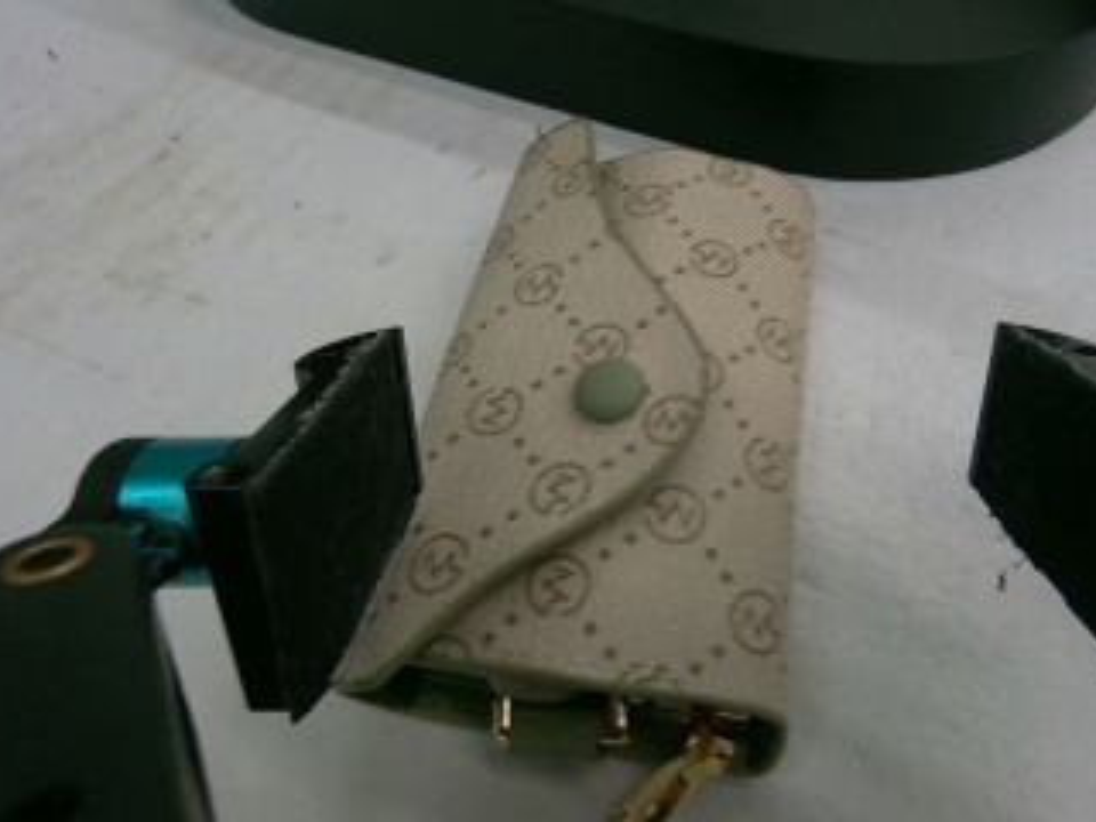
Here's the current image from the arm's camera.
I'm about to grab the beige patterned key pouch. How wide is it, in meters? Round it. Close to 0.06 m.
